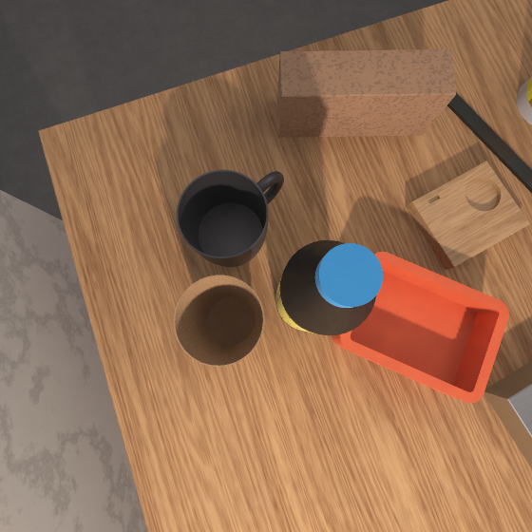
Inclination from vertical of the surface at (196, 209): 4 degrees
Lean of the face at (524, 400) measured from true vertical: 90 degrees
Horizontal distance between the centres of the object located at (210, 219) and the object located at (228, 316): 8.8 cm
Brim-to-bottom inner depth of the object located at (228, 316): 9.1 cm
